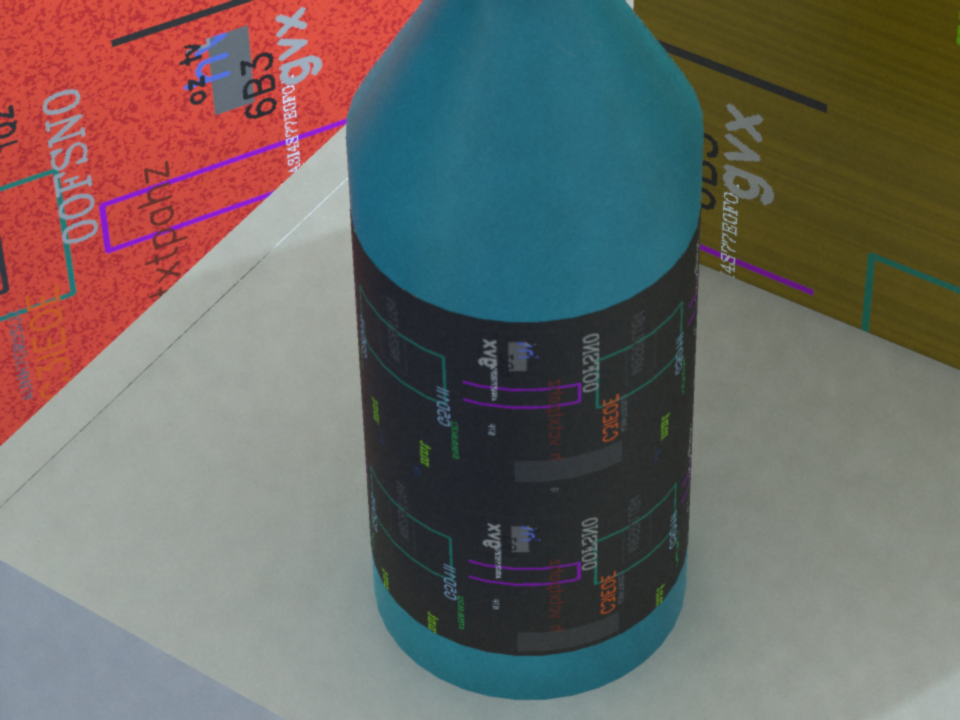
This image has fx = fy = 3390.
Measured from the camera, the farther of the surface at x=474, y=44 and the surface at x=70, y=368 is the surface at x=70, y=368.
The scene depth at the surface at x=527, y=621 is 0.705 meters.
From the look of it, the surface at x=737, y=190 is 0.791 meters from the camera.
The distance between the camera and the surface at x=738, y=404 comes out to 0.783 meters.
The surface at x=942, y=123 sits 0.741 meters from the camera.
The distance from the camera to the surface at x=602, y=132 is 0.625 meters.
The distance of the surface at x=942, y=123 from the surface at x=738, y=404 is about 0.086 meters.
